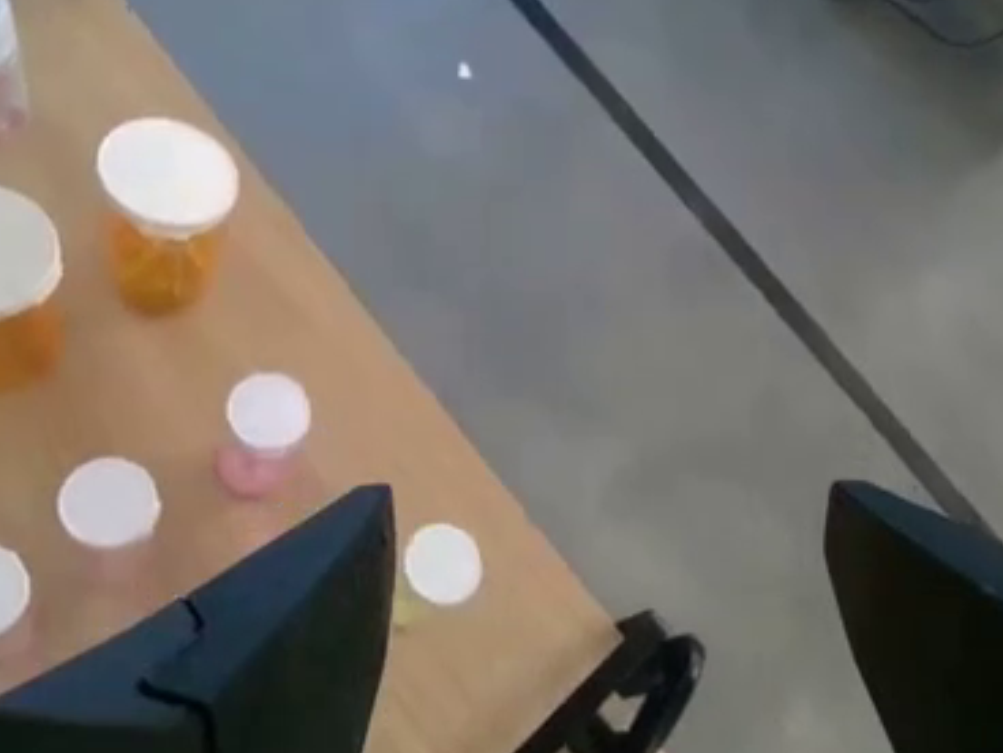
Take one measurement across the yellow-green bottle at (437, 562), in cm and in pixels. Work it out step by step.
Physical span ≈ 2.7 cm
Opposite edges: (437, 525), (437, 609)
Span in pixels = 609 - 525 = 84 px
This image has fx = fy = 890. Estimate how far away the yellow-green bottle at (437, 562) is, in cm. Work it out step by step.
Distance from the camera = focal length × physical span / span in pixels = 890 × 2.7 / 84 = 28.6 cm
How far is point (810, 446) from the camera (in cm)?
179.0
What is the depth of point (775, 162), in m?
2.10
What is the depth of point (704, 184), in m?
1.97
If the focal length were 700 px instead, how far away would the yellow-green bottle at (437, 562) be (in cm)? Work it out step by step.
Distance from the camera = focal length × physical span / span in pixels = 700 × 2.7 / 84 = 22.5 cm
